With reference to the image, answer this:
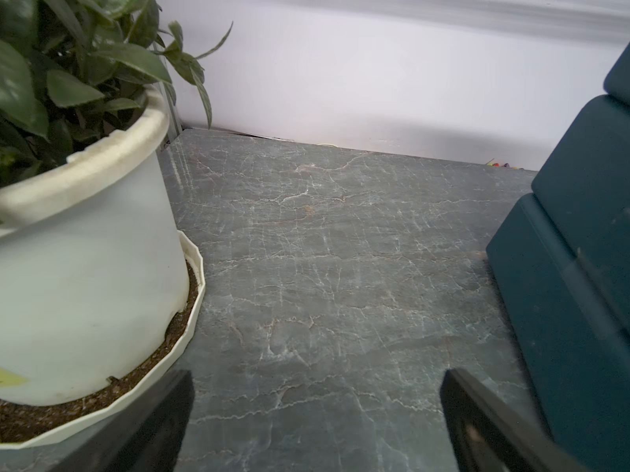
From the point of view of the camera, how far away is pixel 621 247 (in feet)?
0.47

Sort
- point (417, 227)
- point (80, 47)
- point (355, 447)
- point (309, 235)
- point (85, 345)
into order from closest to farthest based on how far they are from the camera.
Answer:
point (80, 47)
point (85, 345)
point (355, 447)
point (309, 235)
point (417, 227)

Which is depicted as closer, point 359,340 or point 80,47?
point 80,47

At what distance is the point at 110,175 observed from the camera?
10.1 cm

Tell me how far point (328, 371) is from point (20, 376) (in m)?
0.17

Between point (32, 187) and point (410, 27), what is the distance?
1.364 feet

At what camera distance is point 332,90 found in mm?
395

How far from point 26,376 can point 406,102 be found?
46.1cm

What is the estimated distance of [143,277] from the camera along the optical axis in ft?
0.52

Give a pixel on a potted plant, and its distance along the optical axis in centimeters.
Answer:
(53, 266), 10.9 centimeters

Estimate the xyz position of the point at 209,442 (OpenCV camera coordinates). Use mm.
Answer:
(-63, 115, 158)

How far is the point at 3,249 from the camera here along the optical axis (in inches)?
3.70

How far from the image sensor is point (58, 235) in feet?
0.34

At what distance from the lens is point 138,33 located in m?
0.13

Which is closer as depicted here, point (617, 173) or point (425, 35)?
point (617, 173)

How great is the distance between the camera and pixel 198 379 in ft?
0.59

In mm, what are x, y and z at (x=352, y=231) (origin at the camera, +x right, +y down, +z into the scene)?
(41, -5, 292)

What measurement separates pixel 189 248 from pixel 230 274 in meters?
0.04
